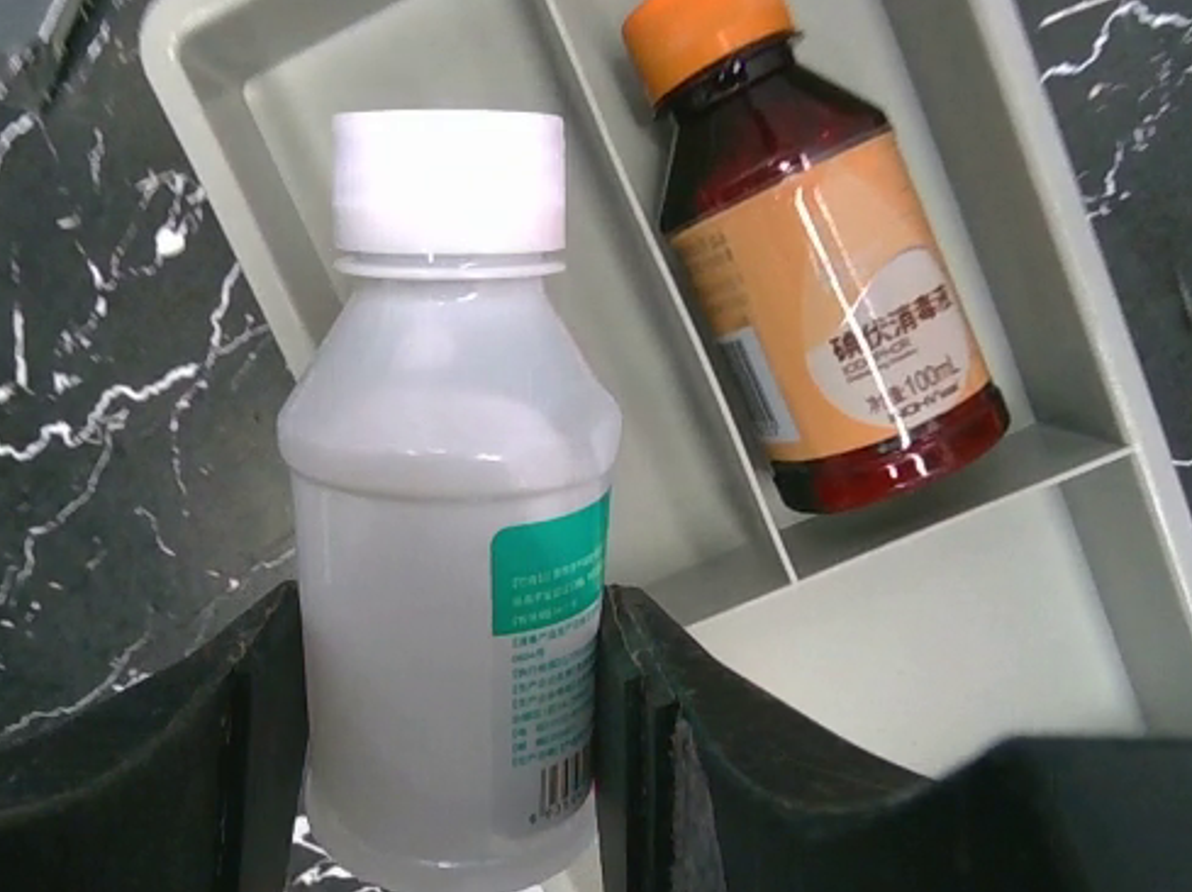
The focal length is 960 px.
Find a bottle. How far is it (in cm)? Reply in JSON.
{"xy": [449, 427], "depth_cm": 10.8}
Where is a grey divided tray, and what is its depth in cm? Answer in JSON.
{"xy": [1025, 598], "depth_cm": 21.5}
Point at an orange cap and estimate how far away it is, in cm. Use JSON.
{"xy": [720, 6], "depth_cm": 16.3}
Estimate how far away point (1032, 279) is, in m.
0.183
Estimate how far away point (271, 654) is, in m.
0.111
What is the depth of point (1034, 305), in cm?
18.7
